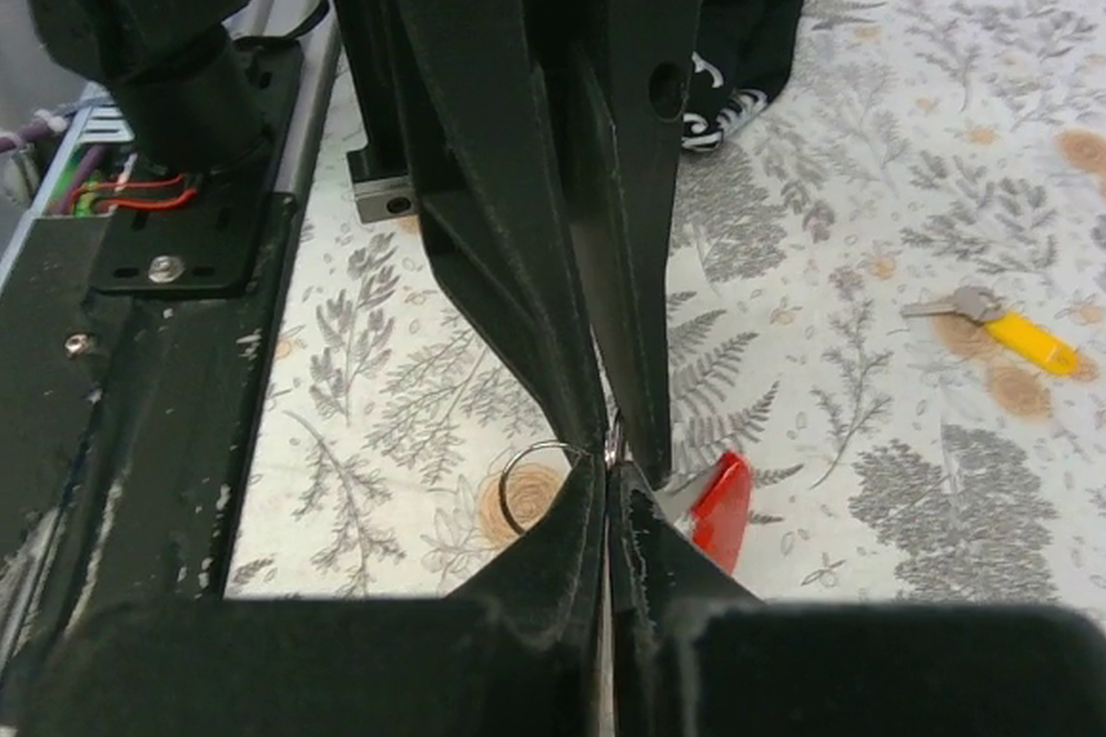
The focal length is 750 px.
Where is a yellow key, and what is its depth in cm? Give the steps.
Location: (1013, 330)
Endpoints: (996, 320), (1074, 368)
Size in the image = sqrt((1074 - 996)^2 + (368 - 320)^2) = 92 px
True size ≈ 4.2 cm
Depth = focal length * true size / size in the image = 750 * 4.2 / 92 = 34.2 cm
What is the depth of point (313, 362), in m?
0.336
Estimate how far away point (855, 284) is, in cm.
38.1
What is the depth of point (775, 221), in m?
0.401
